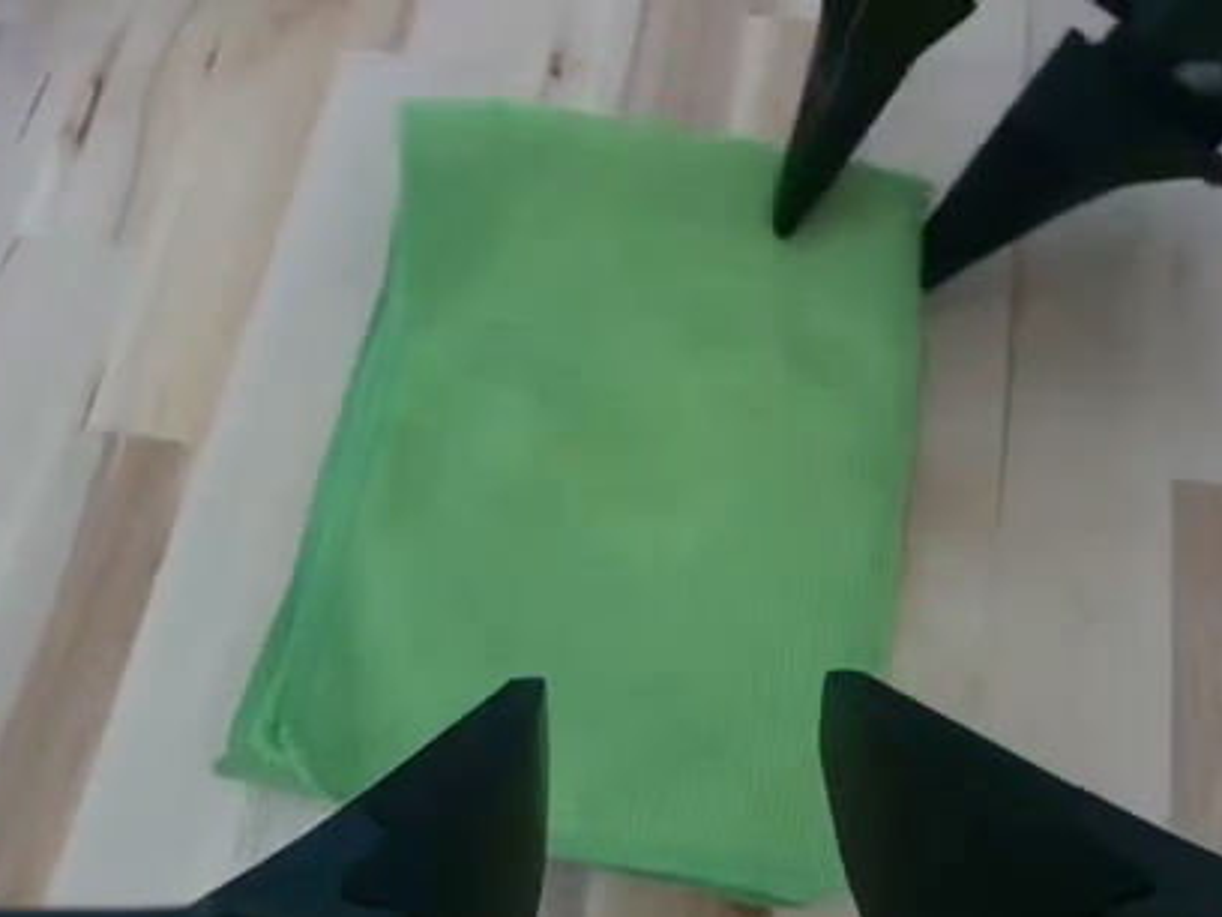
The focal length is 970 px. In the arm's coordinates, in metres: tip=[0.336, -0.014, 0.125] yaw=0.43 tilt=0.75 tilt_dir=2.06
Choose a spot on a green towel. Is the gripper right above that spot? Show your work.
Green towel: pixel (603, 519)
Spot straight below the gripper: (666, 843)
Error right in the image ≈ -0.013 m
Error up in the image ≈ 0.080 m
Image right, in the arm's axes = (cos(yaw), sin(yaw)) = (cos(0.43), sin(0.43)) = (0.909, 0.417)
Image up, in the arm's axes = (-sin(yaw), cos(yaw)) = (-0.417, 0.909)
Move = error right × image right + error up × image up = -0.013 × (0.909, 0.417) + 0.080 × (-0.417, 0.909) = (-0.045, 0.067) m
New position = tip + move = (0.336, -0.014) + (-0.045, 0.067) = (0.291, 0.053) m
Distance to move = √((-0.045)² + 0.067²) = 0.081 m
Lined up (within 0.02 m)? 0.081 ≥ 0.02, so no
